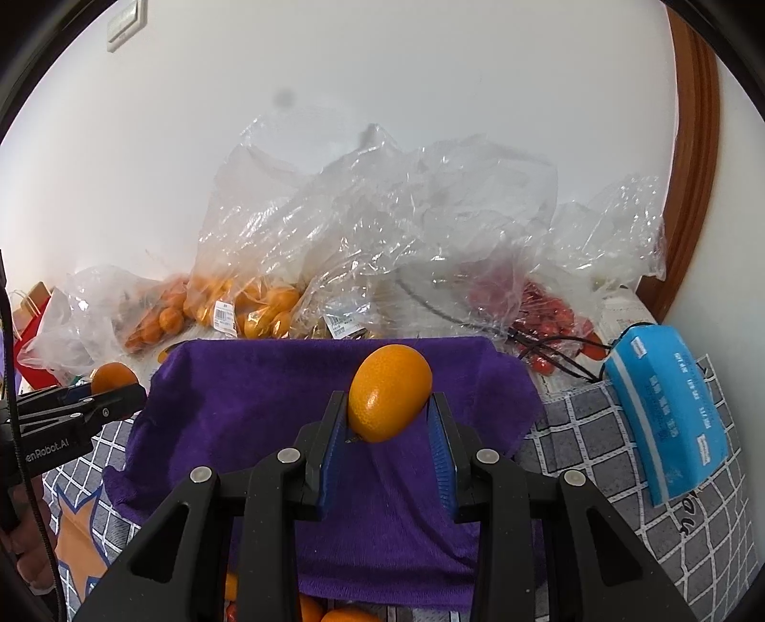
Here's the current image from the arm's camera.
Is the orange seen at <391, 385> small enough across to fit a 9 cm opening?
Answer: Yep
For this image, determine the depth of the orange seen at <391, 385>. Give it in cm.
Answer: 11.0 cm
